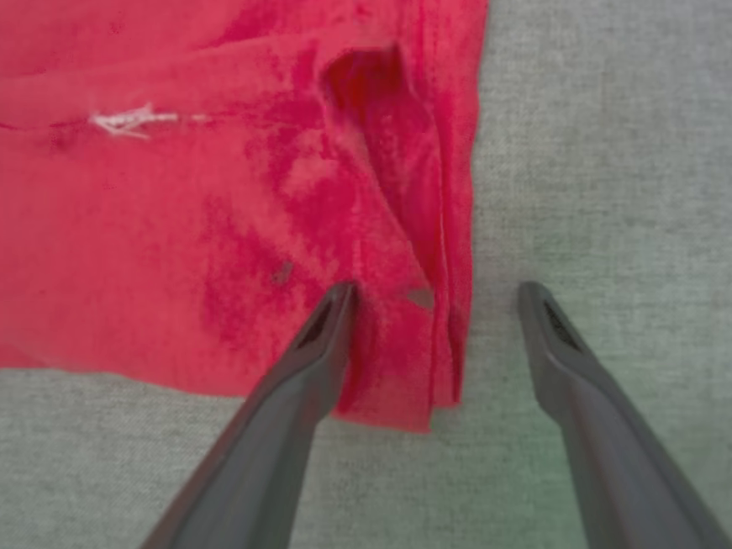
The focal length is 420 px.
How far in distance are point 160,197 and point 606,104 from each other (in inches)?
4.43

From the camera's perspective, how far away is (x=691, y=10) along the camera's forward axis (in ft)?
0.297

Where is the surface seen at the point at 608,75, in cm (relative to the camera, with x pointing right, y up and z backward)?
(6.0, 5.0, -9.4)

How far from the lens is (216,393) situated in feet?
0.360

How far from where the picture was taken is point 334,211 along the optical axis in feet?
0.335

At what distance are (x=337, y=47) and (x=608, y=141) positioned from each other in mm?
69

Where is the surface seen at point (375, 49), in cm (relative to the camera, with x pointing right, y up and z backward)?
(0.2, 5.3, -9.6)

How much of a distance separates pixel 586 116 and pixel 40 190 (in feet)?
0.453

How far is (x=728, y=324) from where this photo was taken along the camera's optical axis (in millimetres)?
89

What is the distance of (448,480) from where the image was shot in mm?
102

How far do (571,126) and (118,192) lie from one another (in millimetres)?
113

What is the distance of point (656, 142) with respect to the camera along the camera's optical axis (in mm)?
92

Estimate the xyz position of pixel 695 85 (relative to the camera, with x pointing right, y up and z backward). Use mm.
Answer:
(82, 48, -90)

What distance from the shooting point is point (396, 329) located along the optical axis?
3.95 inches

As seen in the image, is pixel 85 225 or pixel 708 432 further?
pixel 85 225

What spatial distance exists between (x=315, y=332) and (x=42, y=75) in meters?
0.097

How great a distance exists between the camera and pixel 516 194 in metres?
0.097

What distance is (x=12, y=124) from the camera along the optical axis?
0.115m

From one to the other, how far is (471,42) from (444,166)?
31 mm
